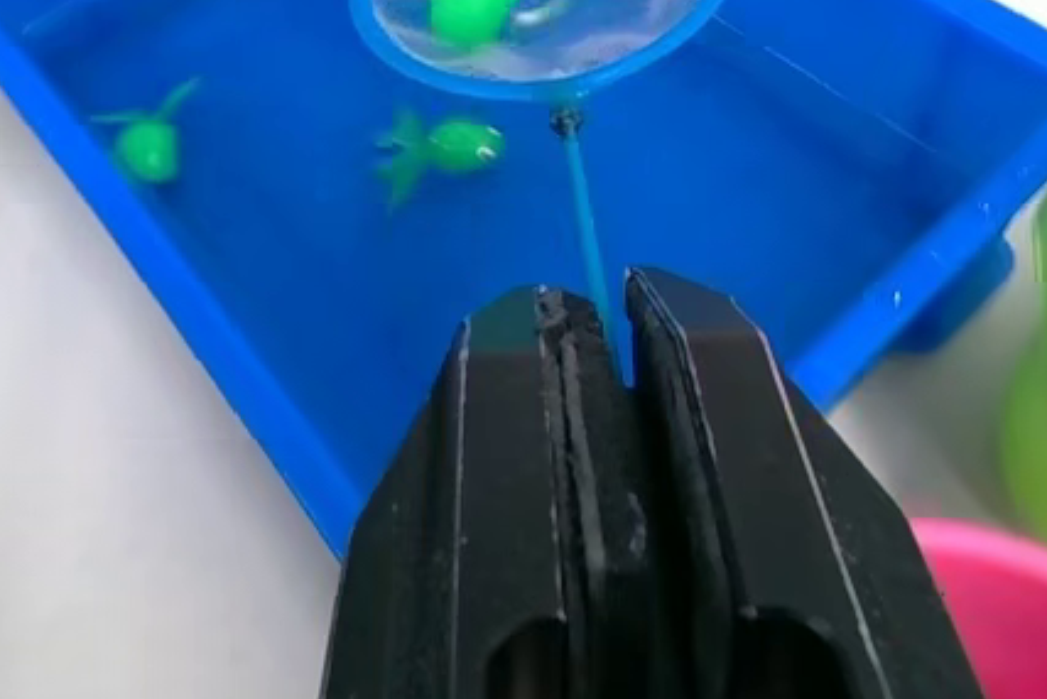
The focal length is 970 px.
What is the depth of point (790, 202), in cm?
26.6
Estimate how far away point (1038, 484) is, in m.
0.211
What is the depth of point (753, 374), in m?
0.070
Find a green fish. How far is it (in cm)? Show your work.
Pixel: (459, 145)
Opposite edges: (378, 168), (481, 123)
Span in the image = √((481 − 378)² + (168 − 123)²) = 112 px
Real span ≈ 3.4 cm
Distance from the camera = focal length × real span ÷ span in the image = 970 × 3.4 ÷ 112 = 29.4 cm
